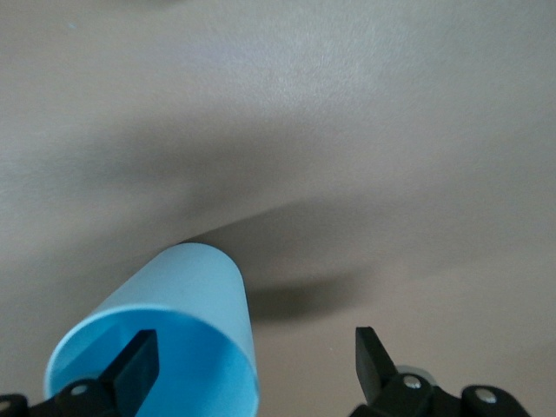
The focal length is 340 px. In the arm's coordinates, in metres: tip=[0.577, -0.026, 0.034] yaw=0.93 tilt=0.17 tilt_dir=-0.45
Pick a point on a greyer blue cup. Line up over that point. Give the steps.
Greyer blue cup: pixel (186, 294)
Going straight down, the gripper lands at: (257, 332)
Offset right in the picture ≈ -0.025 m
Offset up in the picture ≈ 0.037 m
Picture right, in the arm's axes = (cos(yaw), sin(yaw)) = (cos(0.93), sin(0.93)) = (0.598, 0.802)
Picture up, in the arm's axes = (-sin(yaw), cos(yaw)) = (-0.802, 0.598)
Move = offset right × picture right + offset up × picture up = -0.025 × (0.598, 0.802) + 0.037 × (-0.802, 0.598) = (-0.045, 0.002) m
New position = tip + move = (0.577, -0.026) + (-0.045, 0.002) = (0.532, -0.024) m
Length of the move = √((-0.045)² + 0.002²) = 0.045 m
Lined up to begin with (within 0.02 m)? 0.045 ≥ 0.02, so no
